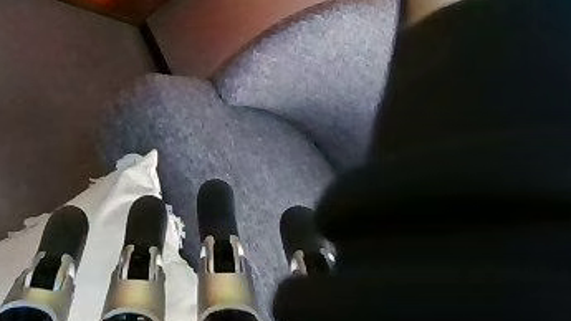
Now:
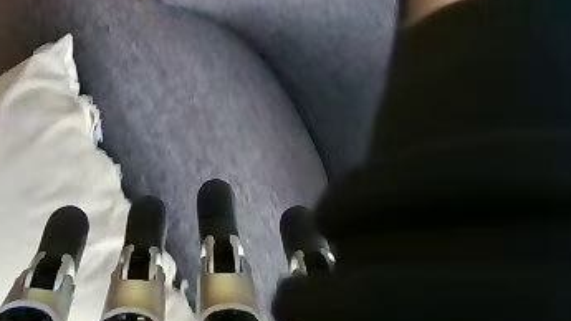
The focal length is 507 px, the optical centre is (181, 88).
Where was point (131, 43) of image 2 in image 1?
[207, 151]
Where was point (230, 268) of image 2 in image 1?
on the gripper
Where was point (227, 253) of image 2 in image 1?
on the gripper
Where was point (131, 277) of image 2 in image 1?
on the gripper
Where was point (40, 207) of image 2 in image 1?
out of view
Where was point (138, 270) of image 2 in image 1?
on the gripper
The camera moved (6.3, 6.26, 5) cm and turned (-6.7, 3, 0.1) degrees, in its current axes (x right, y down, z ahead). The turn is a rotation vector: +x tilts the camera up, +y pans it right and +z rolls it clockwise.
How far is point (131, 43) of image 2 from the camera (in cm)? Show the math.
Match in image 1: (207, 151)
Lens distortion: small
With the camera's turn undone = (207, 151) rotated by (6.7, -3, -0.1) degrees = (180, 91)
Parallax in x = 180 - 131 = 49 px
Pixels from centre = 180 - 181 = -1 px
Depth = (focal length · move right - pixels from centre · move ahead) / parallax = (507 · 6.3 - (-1) · 5) / 49 = (3194.1 - (-5)) / 49 = 3199.1 / 49 = 65.3 cm
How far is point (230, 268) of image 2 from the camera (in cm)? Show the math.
Match in image 1: it moves with the camera, so can't triangulate
Depth ≈ 10.9 cm
